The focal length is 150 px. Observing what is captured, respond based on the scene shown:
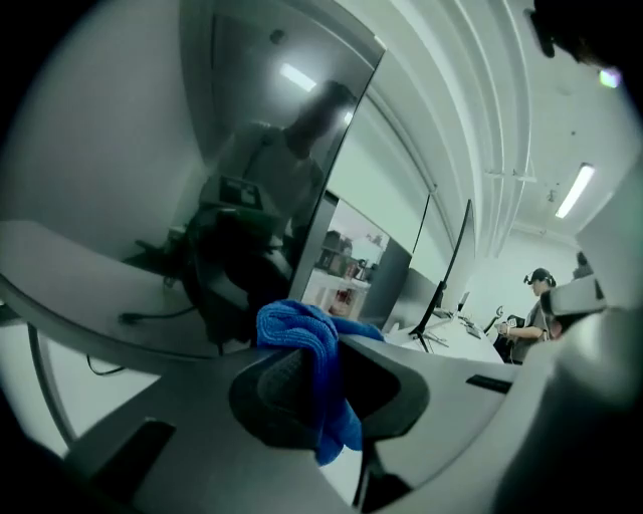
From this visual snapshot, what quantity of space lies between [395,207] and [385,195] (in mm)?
120

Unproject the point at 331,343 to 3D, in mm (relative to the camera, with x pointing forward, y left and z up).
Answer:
(90, -5, -56)

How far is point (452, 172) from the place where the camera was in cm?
78.7

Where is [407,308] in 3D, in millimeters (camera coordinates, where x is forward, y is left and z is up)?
(511, -313, -189)

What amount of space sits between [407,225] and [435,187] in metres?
0.52

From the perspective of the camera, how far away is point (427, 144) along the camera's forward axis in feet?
2.27

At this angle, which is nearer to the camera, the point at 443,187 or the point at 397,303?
the point at 397,303

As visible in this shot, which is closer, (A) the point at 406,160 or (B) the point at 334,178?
(B) the point at 334,178

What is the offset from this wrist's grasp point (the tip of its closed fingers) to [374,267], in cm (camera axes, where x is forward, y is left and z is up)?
(72.8, -28.1, 0.0)

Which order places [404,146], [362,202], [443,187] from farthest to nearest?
[443,187], [404,146], [362,202]

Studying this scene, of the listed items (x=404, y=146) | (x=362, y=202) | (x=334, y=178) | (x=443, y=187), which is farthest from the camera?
(x=443, y=187)

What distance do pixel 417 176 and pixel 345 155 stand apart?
68.8 centimetres

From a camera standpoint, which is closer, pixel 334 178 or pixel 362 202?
pixel 334 178

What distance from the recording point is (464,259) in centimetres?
201.3

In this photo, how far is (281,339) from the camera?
8.1 cm

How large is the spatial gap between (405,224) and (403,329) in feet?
2.16

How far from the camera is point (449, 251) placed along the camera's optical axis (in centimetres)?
181.3

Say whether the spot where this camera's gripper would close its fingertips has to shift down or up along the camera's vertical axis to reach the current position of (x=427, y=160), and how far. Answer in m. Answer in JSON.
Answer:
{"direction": "up", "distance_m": 0.729}

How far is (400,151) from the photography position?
72.8 centimetres

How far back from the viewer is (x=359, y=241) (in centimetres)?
72.4

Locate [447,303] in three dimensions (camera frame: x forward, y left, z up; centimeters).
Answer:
(201.7, -202.1, -74.4)

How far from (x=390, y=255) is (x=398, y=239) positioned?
0.12 meters

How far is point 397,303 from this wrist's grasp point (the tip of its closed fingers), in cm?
40.4

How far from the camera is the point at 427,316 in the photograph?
316mm

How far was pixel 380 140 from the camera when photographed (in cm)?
62.4

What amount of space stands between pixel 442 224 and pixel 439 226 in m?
0.12
